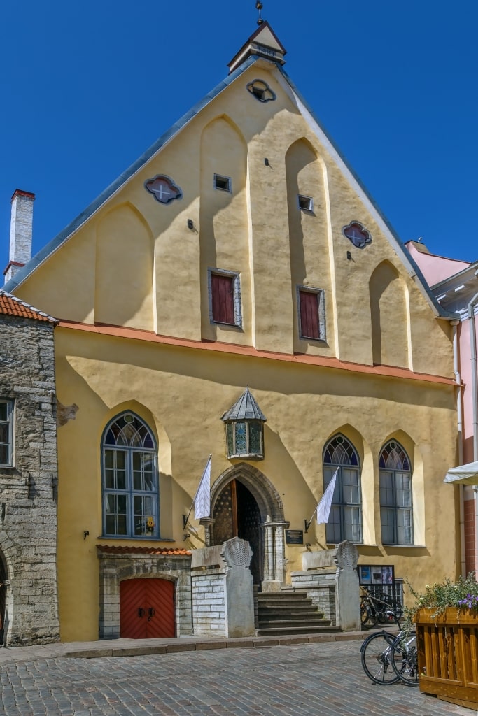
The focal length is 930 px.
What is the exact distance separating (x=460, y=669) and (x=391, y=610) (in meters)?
9.38

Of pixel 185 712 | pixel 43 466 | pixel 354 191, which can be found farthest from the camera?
pixel 354 191

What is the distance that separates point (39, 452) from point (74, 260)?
15.3ft

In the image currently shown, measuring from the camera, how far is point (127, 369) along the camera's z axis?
64.7ft

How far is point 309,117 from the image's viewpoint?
24609 millimetres

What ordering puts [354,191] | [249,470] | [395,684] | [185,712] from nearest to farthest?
1. [185,712]
2. [395,684]
3. [249,470]
4. [354,191]

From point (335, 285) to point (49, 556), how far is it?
411 inches

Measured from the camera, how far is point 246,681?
1206 cm

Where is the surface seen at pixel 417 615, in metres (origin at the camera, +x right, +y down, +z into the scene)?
(2.25, 3.25, 11.68)

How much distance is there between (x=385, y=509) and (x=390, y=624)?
3524mm

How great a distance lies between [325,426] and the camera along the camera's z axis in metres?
22.2

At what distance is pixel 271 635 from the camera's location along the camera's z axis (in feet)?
57.6

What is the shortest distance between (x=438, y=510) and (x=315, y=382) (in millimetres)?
4758

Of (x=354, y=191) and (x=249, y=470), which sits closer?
(x=249, y=470)

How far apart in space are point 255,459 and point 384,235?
317 inches

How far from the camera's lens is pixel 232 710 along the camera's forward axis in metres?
10.2

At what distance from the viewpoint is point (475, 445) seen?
23531 mm

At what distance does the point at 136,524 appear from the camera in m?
19.4

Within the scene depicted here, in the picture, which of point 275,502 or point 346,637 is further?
point 275,502

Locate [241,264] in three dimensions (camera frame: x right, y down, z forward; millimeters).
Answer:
(51, -2258, 22422)

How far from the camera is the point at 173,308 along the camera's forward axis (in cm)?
2092

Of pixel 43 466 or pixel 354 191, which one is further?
pixel 354 191

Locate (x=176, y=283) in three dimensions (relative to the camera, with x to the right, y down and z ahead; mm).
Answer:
(-1419, -1698, 21141)
